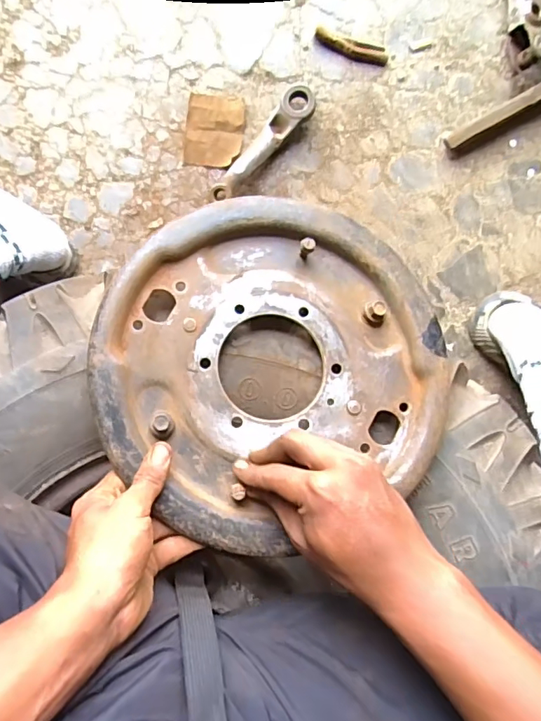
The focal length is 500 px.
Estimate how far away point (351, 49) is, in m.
0.688
